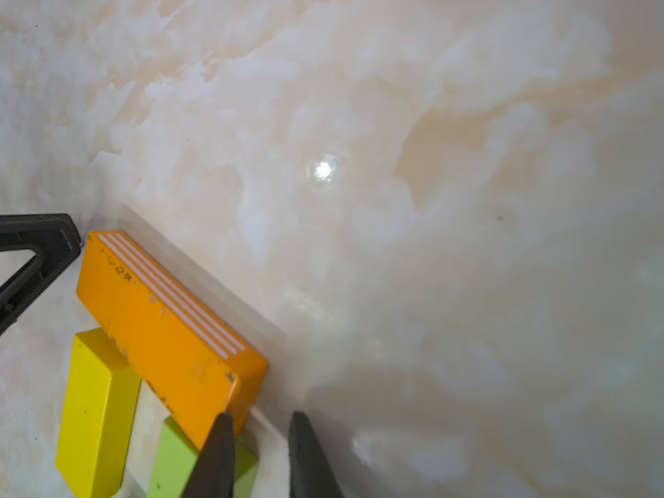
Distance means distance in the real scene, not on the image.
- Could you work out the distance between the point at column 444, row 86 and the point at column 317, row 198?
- 37 millimetres
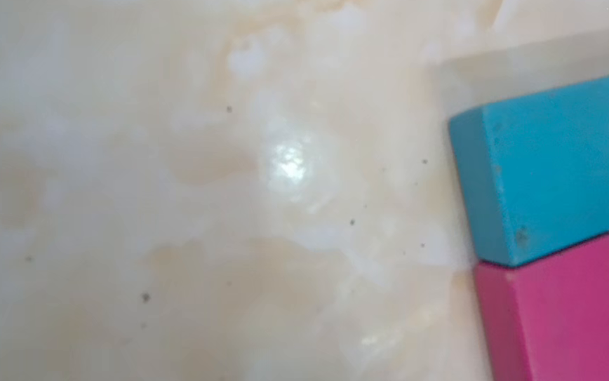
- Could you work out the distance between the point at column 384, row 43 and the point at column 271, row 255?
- 44 millimetres
